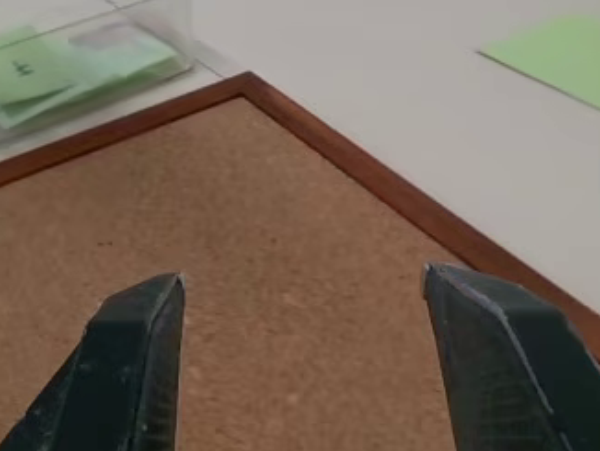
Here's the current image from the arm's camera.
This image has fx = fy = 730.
Point to a green note.

(34, 72)

I'd like the distance from the camera to pixel (308, 234). No need to be exact. Say it as you would aloud.

Three hundred fourteen millimetres

From where the camera is, is pixel (343, 361) the more distant one compared to pixel (70, 201)?

Nope

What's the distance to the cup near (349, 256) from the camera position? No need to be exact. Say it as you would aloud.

Can't see any cup

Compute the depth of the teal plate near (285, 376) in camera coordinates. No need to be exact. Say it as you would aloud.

Teal plate not visible

